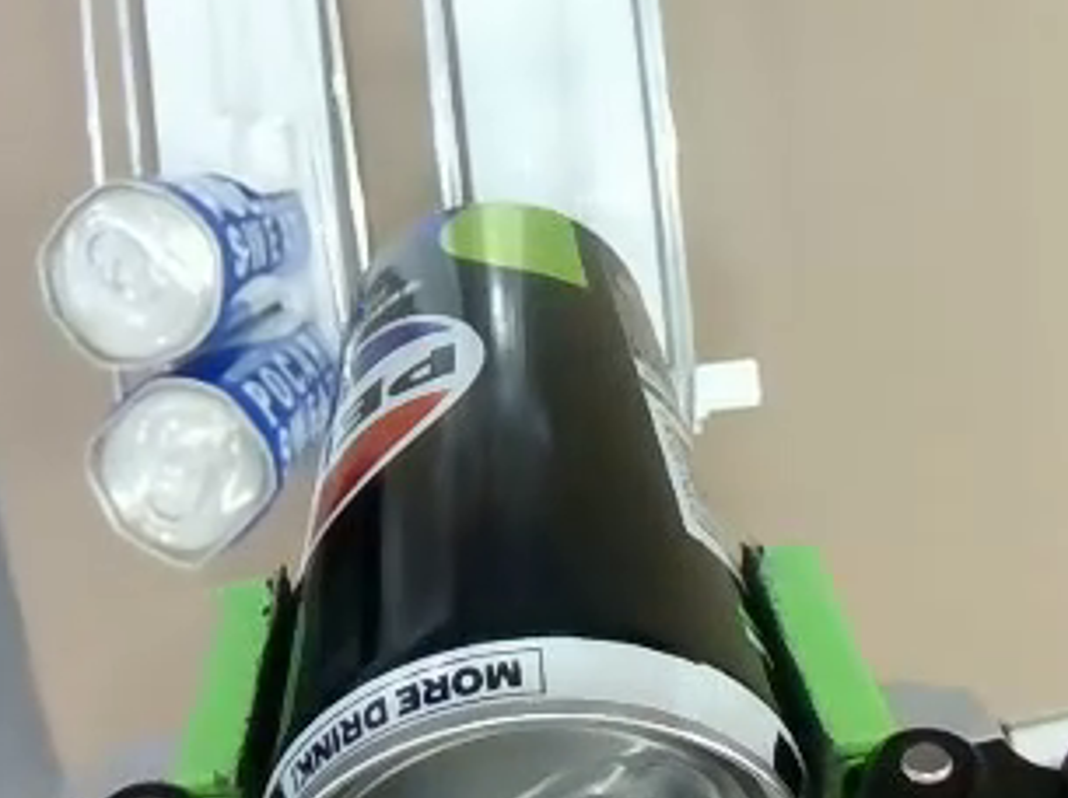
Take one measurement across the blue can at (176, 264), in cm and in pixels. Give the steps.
Physical size ≈ 4.7 cm
Edge pixels: (168, 181), (185, 355)
Size in the image = sqrt((185 - 168)^2 + (355 - 181)^2) = 175 px
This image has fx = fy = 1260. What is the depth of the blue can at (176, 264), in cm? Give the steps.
Depth = focal length * physical size / size in the image = 1260 * 4.7 / 175 = 33.8 cm
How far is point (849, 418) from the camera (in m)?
0.469
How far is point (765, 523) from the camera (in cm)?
47.4
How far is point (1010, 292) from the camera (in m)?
0.463
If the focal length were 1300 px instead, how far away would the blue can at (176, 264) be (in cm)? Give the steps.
Depth = focal length * physical size / size in the image = 1300 * 4.7 / 175 = 34.9 cm
